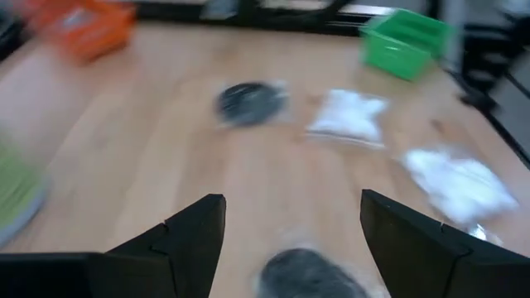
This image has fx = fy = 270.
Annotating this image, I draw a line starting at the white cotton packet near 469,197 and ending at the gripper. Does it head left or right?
Left
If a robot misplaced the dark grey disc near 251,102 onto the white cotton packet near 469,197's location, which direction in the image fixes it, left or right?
Left
